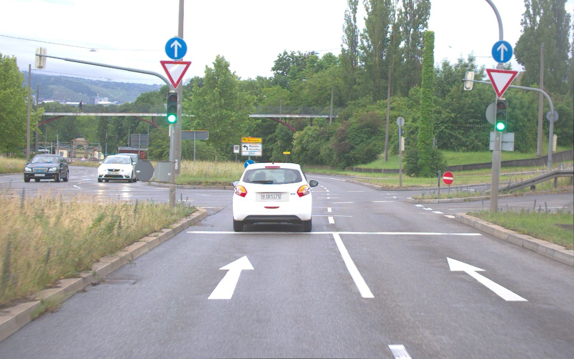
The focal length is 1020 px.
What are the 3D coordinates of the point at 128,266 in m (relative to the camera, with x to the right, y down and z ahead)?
(-2.22, 1.27, 14.51)

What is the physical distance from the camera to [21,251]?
10836 mm

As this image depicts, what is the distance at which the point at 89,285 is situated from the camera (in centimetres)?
1197

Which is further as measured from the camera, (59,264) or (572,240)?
(572,240)

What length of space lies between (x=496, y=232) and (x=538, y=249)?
4282 millimetres

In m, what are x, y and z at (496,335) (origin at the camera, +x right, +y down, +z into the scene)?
(1.90, 1.43, 9.24)

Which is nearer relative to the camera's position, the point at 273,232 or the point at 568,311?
the point at 568,311

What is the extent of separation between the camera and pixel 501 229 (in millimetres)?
21271

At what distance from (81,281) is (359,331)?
3.91m

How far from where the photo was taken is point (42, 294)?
33.2 ft

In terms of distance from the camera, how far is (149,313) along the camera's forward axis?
405 inches

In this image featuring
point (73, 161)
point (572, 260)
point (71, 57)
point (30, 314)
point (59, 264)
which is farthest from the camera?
point (73, 161)

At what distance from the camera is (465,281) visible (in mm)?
13014

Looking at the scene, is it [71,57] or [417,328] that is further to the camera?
[71,57]

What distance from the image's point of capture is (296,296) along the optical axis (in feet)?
38.2

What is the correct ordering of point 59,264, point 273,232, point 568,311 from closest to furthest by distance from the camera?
point 568,311 < point 59,264 < point 273,232

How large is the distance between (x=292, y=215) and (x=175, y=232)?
7.91 ft

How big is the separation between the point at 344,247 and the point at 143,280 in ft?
18.5

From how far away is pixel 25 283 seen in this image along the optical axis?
9.89 m

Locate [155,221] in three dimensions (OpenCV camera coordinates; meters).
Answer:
(-2.51, 0.88, 19.85)

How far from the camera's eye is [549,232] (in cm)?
1929

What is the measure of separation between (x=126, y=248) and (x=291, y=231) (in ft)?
21.8

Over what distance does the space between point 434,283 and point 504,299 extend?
5.61 feet
